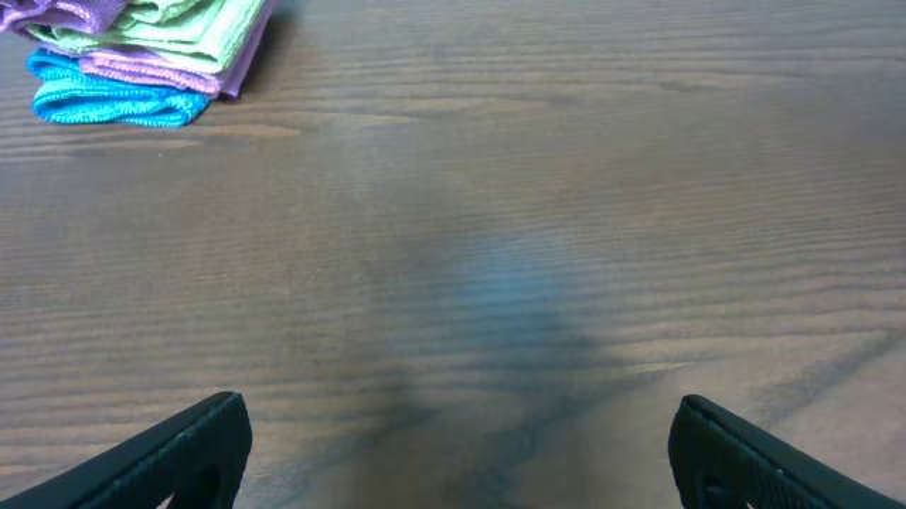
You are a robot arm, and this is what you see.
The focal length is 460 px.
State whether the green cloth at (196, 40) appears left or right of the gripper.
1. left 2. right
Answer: 1
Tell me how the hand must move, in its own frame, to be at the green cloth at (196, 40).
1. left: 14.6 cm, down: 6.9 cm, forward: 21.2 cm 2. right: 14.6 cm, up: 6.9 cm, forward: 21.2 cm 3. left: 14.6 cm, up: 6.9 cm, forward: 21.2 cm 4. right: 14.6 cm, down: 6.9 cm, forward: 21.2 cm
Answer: 3
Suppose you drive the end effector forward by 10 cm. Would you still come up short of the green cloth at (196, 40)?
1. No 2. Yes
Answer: 2
